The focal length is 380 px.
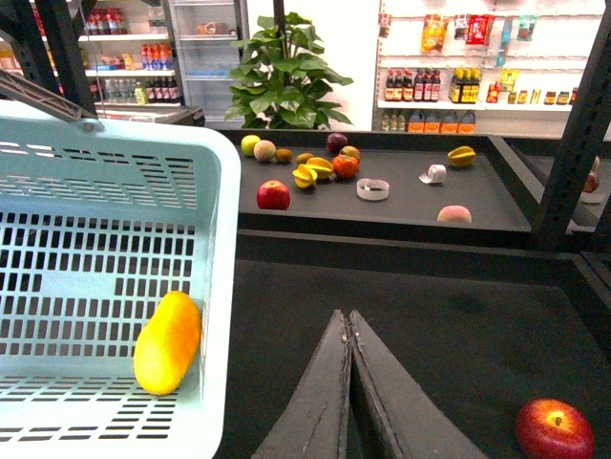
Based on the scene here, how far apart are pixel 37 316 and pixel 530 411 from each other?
0.620m

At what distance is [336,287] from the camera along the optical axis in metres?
0.780

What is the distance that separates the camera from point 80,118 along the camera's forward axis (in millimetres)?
292

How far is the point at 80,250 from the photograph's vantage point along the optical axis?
0.468 metres

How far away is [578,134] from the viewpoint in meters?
0.644

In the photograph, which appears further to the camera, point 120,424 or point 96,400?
point 96,400

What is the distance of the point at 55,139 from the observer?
313mm

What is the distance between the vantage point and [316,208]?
1.070m

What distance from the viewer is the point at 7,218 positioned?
0.464m

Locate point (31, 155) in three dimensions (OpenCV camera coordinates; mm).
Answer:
(-249, -71, 341)

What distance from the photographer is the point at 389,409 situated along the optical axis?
6.5cm

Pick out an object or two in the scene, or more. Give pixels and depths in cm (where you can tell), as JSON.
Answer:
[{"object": "red apple", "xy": [555, 428], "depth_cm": 45.3}, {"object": "mango", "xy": [168, 342], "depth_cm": 39.7}, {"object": "leafy plant", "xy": [286, 71]}, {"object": "dark table", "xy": [458, 316], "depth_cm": 70.7}]

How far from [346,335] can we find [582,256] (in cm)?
85.1

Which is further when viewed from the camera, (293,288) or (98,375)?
(293,288)

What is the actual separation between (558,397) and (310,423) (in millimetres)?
657

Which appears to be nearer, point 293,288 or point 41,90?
point 41,90

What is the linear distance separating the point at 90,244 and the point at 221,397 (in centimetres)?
29.7

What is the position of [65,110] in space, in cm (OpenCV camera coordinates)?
(-17.9, -9.2, 28.1)
